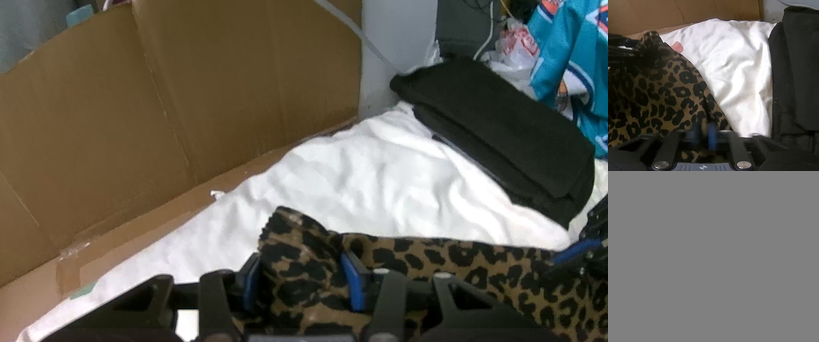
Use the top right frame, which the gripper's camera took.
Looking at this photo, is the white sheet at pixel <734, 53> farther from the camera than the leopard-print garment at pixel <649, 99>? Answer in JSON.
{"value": true}
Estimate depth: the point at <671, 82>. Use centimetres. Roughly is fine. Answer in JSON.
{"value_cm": 21}
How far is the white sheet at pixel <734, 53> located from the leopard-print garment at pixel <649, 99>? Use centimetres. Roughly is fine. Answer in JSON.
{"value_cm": 16}
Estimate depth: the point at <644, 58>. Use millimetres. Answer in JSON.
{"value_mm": 213}
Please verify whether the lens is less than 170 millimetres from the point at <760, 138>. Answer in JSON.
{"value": true}
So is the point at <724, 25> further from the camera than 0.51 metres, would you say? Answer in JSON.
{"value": false}
